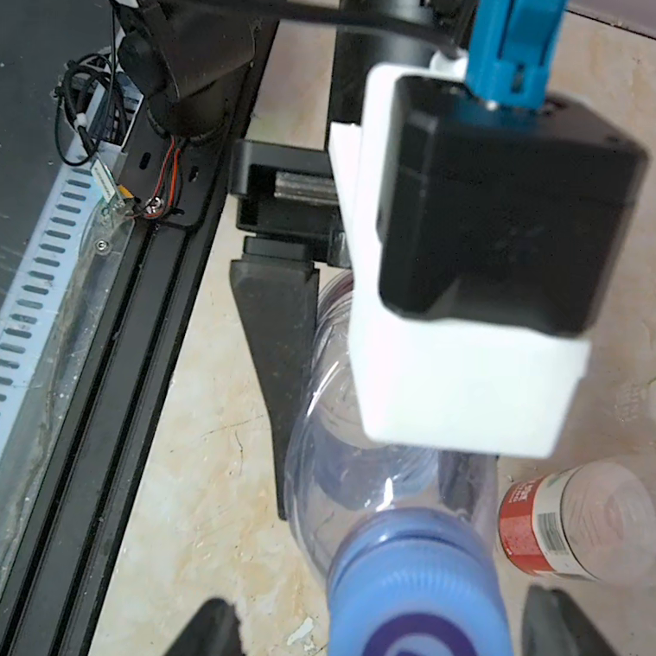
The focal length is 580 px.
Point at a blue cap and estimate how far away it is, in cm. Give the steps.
Position in the image: (417, 618)
Opposite edges: (330, 630), (508, 630)
Size in pixels = 508 - 330 = 178 px
Actual size ≈ 2.8 cm
Distance from the camera = focal length * actual size / size in pixels = 580 * 2.8 / 178 = 9.1 cm
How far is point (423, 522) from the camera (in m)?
0.103
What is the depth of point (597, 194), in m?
0.069
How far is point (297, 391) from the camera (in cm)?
15.8
